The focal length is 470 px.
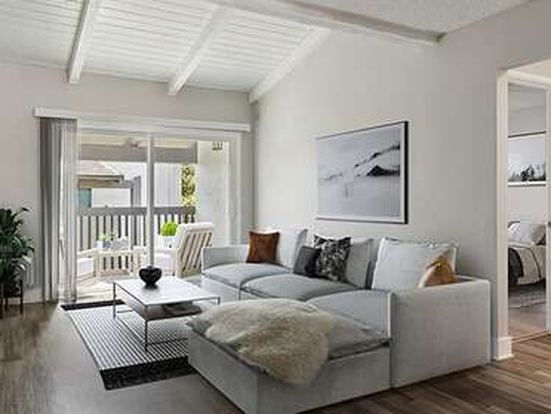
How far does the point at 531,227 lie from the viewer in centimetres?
604

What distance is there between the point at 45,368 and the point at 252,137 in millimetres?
4276

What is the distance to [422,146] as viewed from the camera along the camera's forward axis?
4079 mm

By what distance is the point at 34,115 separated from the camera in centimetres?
512

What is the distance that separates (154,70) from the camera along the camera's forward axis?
5.60 m

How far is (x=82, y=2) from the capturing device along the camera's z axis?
4.20m

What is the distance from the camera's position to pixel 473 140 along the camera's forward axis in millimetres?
3665

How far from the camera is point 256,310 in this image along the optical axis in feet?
9.37

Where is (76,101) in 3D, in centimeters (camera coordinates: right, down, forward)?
(-237, -124, 538)

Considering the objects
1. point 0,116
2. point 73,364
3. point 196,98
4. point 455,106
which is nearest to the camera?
point 73,364

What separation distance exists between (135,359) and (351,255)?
2.02 meters

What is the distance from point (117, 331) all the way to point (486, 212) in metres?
3.13

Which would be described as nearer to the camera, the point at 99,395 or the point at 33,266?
the point at 99,395

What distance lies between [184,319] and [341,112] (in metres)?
2.65

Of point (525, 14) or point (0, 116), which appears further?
point (0, 116)

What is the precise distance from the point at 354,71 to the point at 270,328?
3.12 meters

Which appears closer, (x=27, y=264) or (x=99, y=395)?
(x=99, y=395)

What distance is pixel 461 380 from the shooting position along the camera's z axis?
10.1 feet

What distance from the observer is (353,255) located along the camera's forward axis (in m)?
4.17

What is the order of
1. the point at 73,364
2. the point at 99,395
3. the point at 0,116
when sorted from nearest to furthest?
the point at 99,395, the point at 73,364, the point at 0,116

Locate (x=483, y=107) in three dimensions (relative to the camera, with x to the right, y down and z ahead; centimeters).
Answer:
(154, -74, 361)

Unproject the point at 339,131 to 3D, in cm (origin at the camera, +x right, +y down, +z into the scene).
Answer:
(67, -80, 499)

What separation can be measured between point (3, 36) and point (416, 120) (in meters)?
4.14
